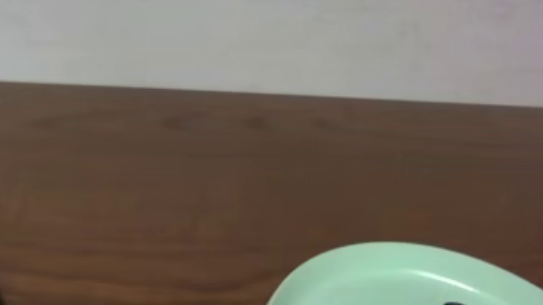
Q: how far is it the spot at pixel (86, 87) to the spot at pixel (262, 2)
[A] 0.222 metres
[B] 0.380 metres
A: [A]
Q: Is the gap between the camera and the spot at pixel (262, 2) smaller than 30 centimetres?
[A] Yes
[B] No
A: [B]
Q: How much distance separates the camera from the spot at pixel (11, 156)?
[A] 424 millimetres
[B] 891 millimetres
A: [A]
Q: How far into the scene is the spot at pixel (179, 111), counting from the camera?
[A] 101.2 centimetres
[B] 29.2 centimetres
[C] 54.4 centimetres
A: [C]
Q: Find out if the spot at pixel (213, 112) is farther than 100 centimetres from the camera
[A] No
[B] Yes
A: [A]
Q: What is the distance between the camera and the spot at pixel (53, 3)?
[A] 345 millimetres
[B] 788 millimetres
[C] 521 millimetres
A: [C]
